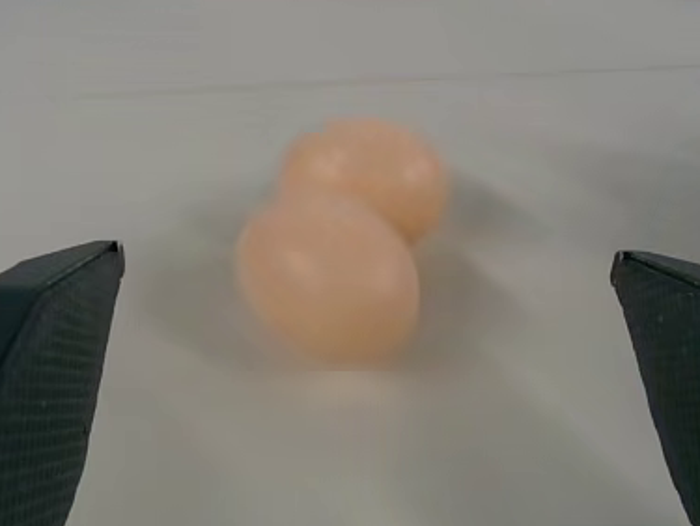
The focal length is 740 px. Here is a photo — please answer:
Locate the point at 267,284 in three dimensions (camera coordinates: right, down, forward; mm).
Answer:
(-20, 5, 178)

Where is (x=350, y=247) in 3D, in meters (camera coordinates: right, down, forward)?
(0.000, -0.004, 0.178)

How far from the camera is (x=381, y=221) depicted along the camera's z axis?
0.639 feet

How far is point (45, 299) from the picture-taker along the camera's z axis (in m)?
0.074

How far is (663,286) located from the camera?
9.2cm

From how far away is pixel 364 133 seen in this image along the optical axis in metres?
0.220

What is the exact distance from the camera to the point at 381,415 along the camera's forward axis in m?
0.175

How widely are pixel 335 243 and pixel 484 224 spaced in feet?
0.270

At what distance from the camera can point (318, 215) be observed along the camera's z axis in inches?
7.25

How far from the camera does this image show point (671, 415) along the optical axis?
8.9 centimetres

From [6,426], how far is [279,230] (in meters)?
0.121

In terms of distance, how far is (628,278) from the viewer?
0.335ft

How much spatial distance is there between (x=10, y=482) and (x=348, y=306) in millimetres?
112

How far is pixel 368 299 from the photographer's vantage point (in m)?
0.173

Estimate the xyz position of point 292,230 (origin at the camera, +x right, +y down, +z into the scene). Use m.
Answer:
(-0.014, -0.008, 0.181)
